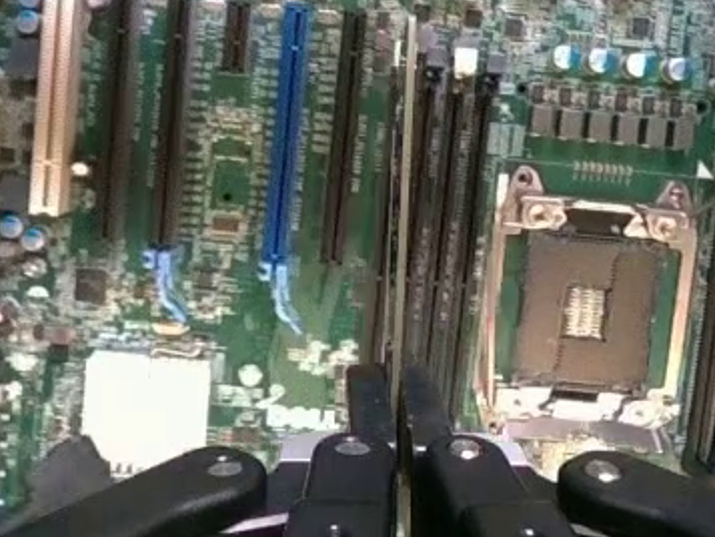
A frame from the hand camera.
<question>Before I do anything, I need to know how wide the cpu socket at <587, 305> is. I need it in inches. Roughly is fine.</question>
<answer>3 inches</answer>
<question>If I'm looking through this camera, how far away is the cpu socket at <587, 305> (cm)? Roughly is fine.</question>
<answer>29 centimetres</answer>
